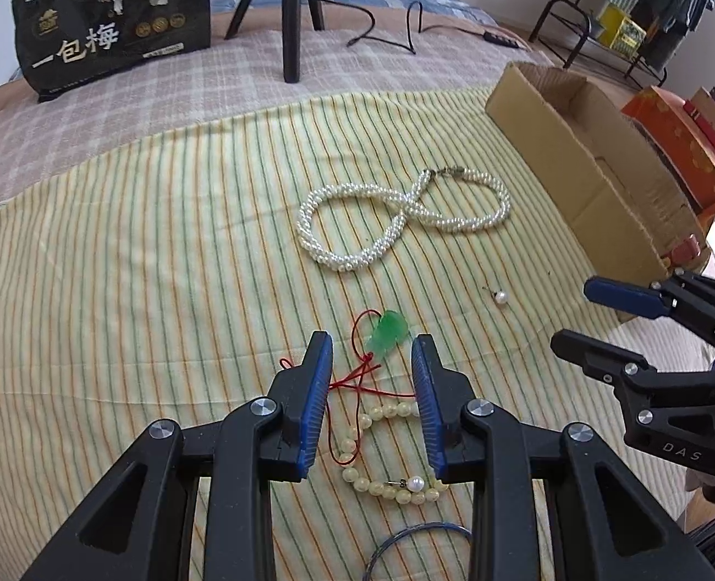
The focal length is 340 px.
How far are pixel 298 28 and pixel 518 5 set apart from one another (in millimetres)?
2057

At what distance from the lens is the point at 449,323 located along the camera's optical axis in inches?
7.56

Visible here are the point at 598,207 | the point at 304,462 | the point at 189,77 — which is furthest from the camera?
the point at 189,77

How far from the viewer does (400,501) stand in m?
0.14

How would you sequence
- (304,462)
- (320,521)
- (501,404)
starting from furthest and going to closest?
(501,404)
(320,521)
(304,462)

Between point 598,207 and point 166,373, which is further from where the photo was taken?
point 598,207

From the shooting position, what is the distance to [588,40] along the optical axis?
1.16 m

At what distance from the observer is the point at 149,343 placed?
0.509 ft

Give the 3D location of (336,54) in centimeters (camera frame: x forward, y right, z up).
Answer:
(30.2, -2.5, 25.3)

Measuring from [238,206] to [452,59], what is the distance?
345mm

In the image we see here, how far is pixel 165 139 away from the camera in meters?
0.21

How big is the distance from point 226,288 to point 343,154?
12.7cm

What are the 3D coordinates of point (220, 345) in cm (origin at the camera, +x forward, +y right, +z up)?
(16.4, -7.1, -3.0)

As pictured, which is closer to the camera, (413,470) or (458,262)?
(413,470)

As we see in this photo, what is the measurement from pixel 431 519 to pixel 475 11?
2.899 ft

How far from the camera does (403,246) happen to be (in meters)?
0.21

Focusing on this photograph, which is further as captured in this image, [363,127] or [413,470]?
[363,127]

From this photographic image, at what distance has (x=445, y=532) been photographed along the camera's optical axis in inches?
5.67

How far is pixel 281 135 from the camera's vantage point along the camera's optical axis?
230mm

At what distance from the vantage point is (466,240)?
21.9 centimetres

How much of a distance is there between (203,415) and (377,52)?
385mm

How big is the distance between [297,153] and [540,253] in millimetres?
194

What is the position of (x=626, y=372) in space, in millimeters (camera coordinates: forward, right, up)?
(115, 121, -41)
